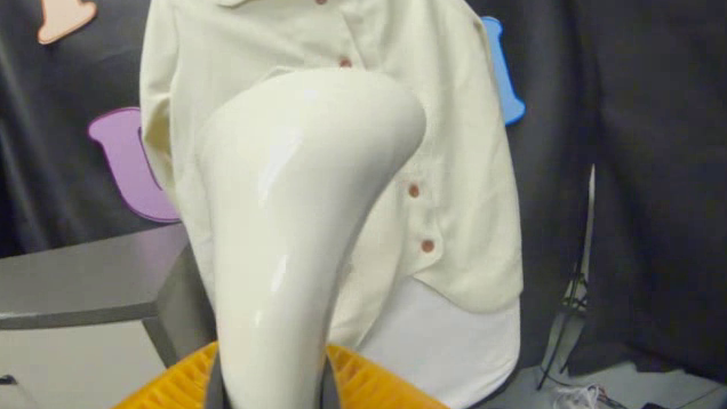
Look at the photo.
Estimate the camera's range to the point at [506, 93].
Its depth is about 31.4 in.

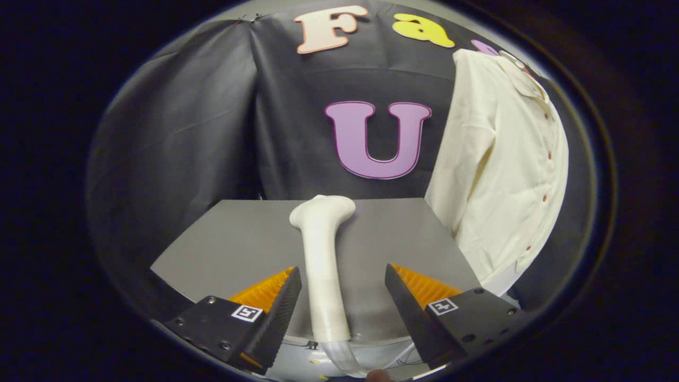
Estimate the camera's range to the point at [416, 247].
Its depth is about 9.4 in.

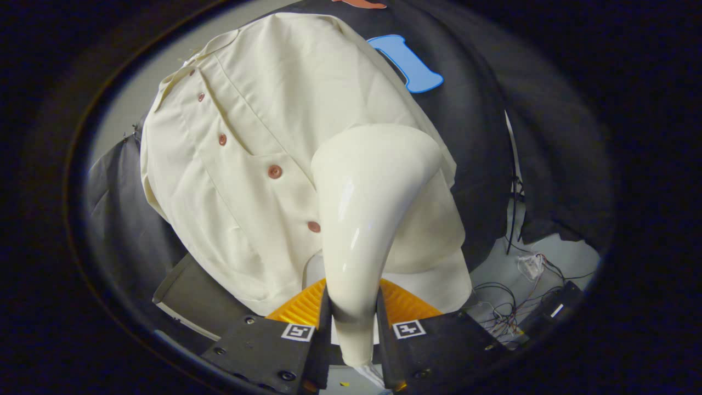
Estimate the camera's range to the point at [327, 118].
Its depth is about 5.9 in.

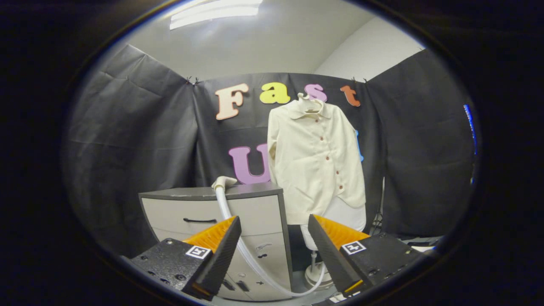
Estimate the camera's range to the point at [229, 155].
Its depth is about 34.4 in.

